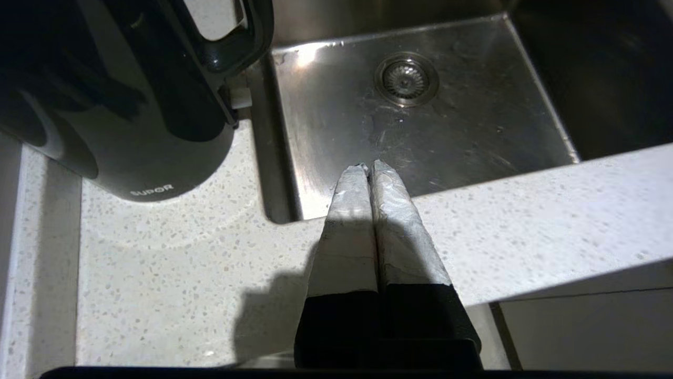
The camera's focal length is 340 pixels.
What would you say the width of the round drain located at (405,77) is, in cm? Roughly is fine.
11

In this picture, how far from the camera is the round drain located at (405,77), in cm? Roughly is fine.
61

